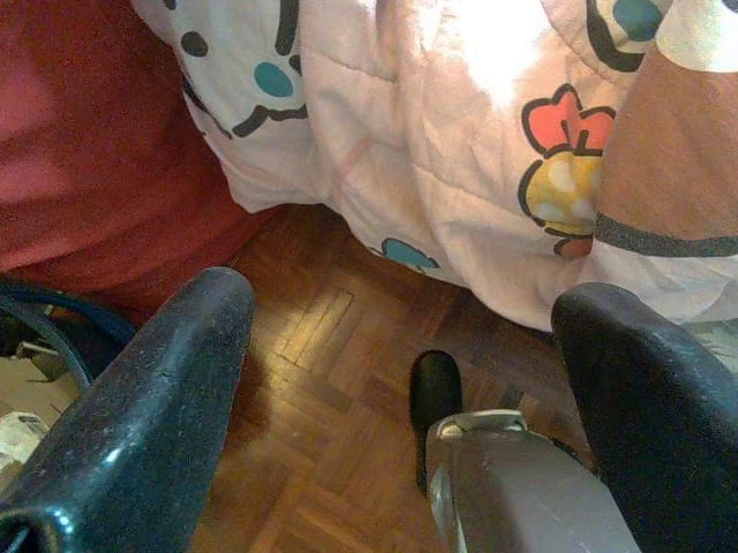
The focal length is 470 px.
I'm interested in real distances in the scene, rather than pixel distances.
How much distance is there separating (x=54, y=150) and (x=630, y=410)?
0.396 m

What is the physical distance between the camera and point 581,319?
9.0 centimetres

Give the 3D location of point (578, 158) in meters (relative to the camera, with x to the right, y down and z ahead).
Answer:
(0.101, -0.057, 0.223)

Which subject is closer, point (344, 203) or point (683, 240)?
point (683, 240)

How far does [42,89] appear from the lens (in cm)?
30.8

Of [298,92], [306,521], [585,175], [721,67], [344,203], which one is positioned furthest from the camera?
[306,521]

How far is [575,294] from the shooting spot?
0.094m

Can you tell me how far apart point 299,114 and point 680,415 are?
30.0 cm

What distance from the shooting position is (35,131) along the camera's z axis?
31.7 centimetres

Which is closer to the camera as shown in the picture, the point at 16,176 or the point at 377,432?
the point at 16,176

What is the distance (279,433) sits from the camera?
650mm

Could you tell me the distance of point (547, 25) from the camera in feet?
0.710

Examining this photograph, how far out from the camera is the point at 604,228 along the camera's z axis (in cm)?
21.5

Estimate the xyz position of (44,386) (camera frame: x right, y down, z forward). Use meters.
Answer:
(-0.306, 0.104, 0.430)

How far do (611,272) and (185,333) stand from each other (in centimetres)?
21.1

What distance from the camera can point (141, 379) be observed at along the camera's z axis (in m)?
0.062

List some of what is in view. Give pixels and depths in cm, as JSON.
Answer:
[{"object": "parquet floor", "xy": [323, 391], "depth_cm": 65.6}]
